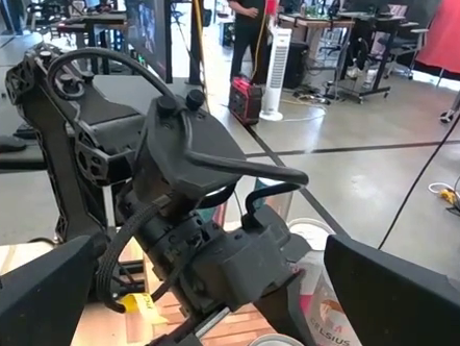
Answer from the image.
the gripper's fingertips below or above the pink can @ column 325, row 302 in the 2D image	above
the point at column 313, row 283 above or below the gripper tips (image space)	below
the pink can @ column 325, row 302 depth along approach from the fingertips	141 millimeters
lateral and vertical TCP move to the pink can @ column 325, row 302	114 millimeters to the right; 138 millimeters down
